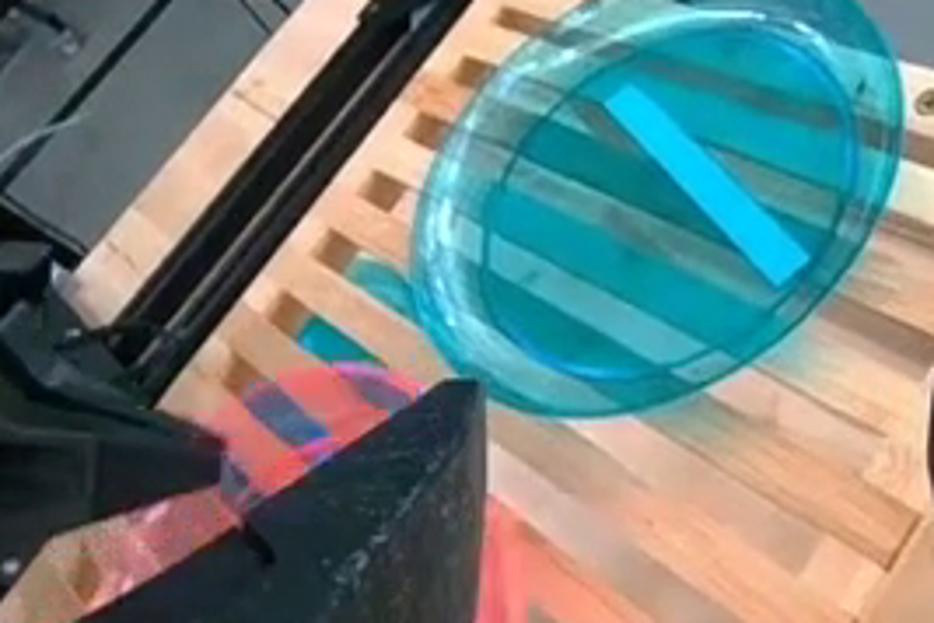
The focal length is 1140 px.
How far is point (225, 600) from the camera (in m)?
0.064
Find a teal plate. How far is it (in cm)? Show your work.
Pixel: (655, 229)
Edges: (447, 358), (870, 19)
Apparent size = sqrt((870 - 447)^2 + (358 - 19)^2) = 542 px
Physical size: about 15.5 cm
Distance from the camera = focal length * physical size / apparent size = 1140 * 15.5 / 542 = 32.6 cm
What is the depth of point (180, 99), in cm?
259.5
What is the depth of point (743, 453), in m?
0.282
